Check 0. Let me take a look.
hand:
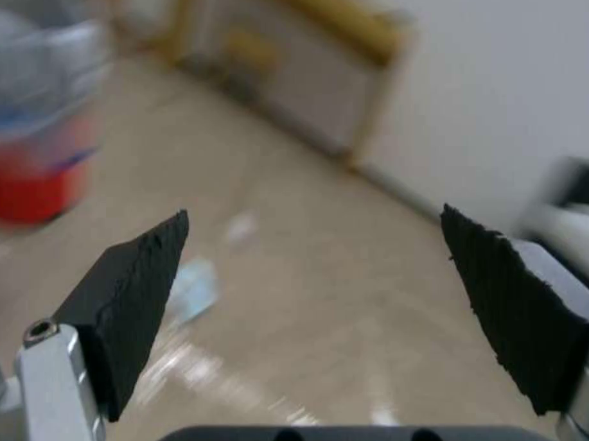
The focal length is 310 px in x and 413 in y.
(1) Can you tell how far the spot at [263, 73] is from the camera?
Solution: That's 2.37 meters.
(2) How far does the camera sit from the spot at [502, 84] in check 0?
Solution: About 2.28 meters.
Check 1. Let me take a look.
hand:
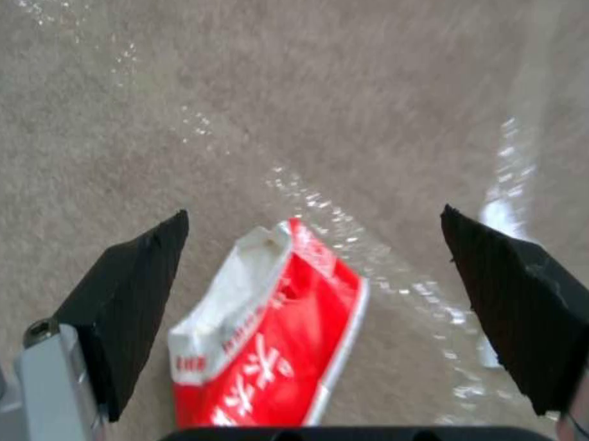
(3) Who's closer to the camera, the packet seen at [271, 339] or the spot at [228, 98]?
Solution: The packet seen at [271, 339].
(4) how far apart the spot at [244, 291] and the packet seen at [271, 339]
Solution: Estimated: 0.03 meters.
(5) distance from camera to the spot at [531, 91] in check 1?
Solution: It's roughly 0.38 meters from the lens.
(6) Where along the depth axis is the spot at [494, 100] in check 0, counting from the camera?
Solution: It's 2.31 meters away.
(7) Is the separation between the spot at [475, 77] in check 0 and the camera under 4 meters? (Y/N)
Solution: Y.
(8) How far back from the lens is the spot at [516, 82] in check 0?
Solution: 2.27 meters from the camera.
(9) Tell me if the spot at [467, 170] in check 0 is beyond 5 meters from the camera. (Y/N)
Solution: N.
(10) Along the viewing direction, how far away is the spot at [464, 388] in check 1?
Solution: 0.24 meters from the camera.
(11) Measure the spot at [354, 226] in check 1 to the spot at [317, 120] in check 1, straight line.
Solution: Straight line: 0.09 meters.
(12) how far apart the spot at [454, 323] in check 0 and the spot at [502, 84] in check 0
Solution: ~1.64 meters
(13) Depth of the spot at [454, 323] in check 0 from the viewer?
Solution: The camera is 1.36 meters from the spot at [454, 323] in check 0.
